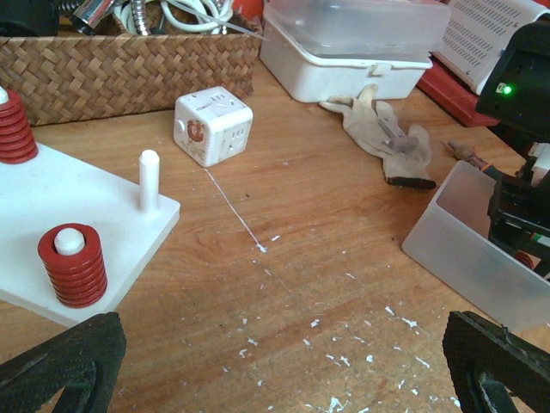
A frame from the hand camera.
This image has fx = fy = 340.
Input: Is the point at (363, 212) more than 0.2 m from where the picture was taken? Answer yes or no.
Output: Yes
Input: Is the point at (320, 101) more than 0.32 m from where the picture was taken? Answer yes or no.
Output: Yes
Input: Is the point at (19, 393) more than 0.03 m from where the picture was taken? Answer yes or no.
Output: Yes
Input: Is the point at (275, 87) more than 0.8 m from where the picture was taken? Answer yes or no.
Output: No
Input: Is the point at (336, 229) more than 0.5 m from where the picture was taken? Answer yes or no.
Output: No
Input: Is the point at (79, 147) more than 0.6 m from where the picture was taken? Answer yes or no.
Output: No
